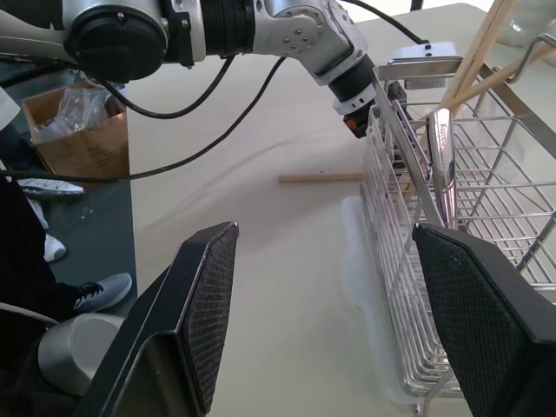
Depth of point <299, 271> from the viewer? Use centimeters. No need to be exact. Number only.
30

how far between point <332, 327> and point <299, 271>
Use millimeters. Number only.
57

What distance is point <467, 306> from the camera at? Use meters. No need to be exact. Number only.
0.07

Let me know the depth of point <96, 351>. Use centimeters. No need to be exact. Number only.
41

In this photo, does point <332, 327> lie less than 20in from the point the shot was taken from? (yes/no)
Yes.

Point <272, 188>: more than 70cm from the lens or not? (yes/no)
No.

